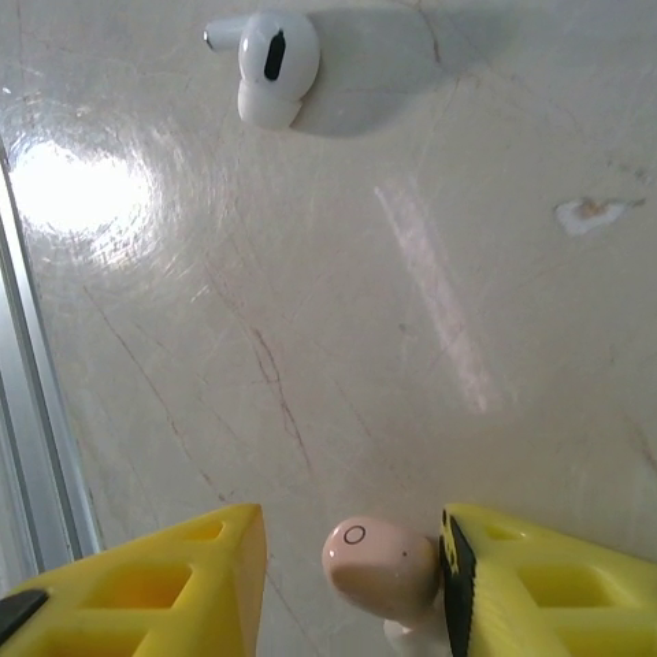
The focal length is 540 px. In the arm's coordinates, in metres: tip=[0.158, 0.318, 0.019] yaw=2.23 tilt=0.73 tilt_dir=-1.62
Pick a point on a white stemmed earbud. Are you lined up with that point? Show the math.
White stemmed earbud: at (275, 41)
Going straight down, the gripper lands at: (366, 525)
Offset right in the image ≈ -0.013 m
Offset up in the image ≈ 0.087 m
Image right, in the arm's axes = (cos(yaw), sin(yaw)) = (cos(2.23), sin(2.23)) = (-0.612, 0.790)
Image up, in the arm's axes = (-sin(yaw), cos(yaw)) = (-0.790, -0.612)
Move = offset right × image right + offset up × image up = -0.013 × (-0.612, 0.790) + 0.087 × (-0.790, -0.612) = (-0.061, -0.064) m
New position = tip + move = (0.158, 0.318) + (-0.061, -0.064) = (0.097, 0.254) m
Length of the move = √((-0.061)² + (-0.064)²) = 0.088 m
Lined up (within 0.02 m)? 0.088 ≥ 0.02, so no
